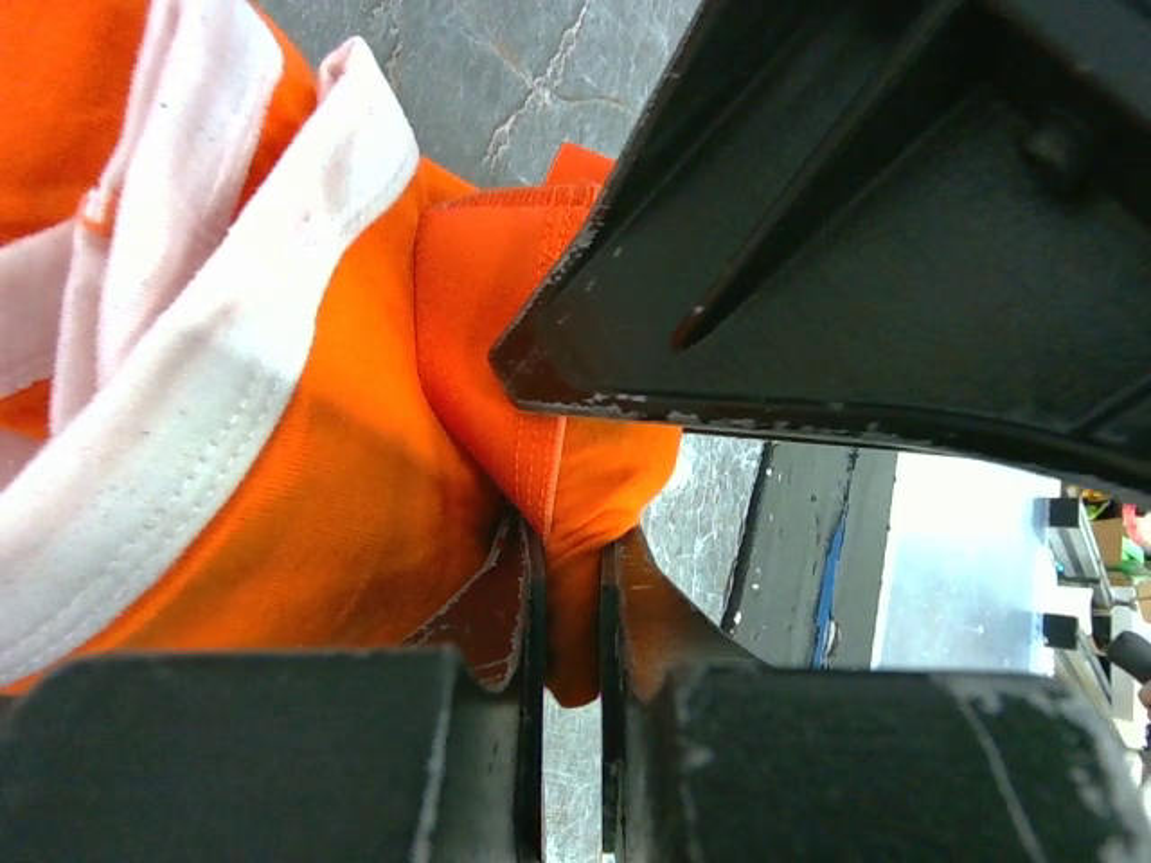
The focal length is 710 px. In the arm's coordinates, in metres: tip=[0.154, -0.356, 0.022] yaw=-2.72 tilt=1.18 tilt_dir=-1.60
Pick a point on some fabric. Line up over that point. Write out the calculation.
Fabric: pixel (265, 448)
Going straight down, the gripper lands at: (520, 521)
Error right in the picture ≈ -0.074 m
Error up in the picture ≈ 0.009 m
Picture right, in the arm's axes = (cos(yaw), sin(yaw)) = (cos(-2.72), sin(-2.72)) = (-0.912, -0.409)
Picture up, in the arm's axes = (-sin(yaw), cos(yaw)) = (0.409, -0.912)
Move = error right * picture right + error up * picture up = -0.074 * (-0.912, -0.409) + 0.009 * (0.409, -0.912) = (0.071, 0.022) m
New position = tip + move = (0.154, -0.356) + (0.071, 0.022) = (0.225, -0.334) m
Distance to move = sqrt(0.071^2 + 0.022^2) = 0.074 m
Lined up already (within 0.02 m)? 0.074 >= 0.02, so no
